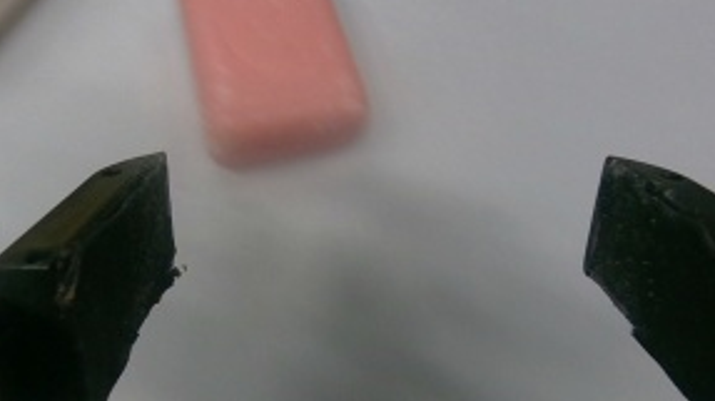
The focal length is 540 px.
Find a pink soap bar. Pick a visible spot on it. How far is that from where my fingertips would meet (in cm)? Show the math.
Where the fingertips would meet: pixel (368, 193), depth ≈ 11.2 cm
Pink soap bar: pixel (275, 53), depth ≈ 17.2 cm
Ahead = object depth − fingertip depth = 17.2 − 11.2 = 6.0 cm
Right of the fingertips ≈ -2.5 cm
Down from the fingertips ≈ -4.1 cm
Total distance = √(ahead² + right² + down²) = √(6.0² + (-2.5)² + (-4.1)²) = 7.7 cm
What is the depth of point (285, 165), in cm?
18.7
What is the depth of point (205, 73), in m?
0.17
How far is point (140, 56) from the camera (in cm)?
20.3
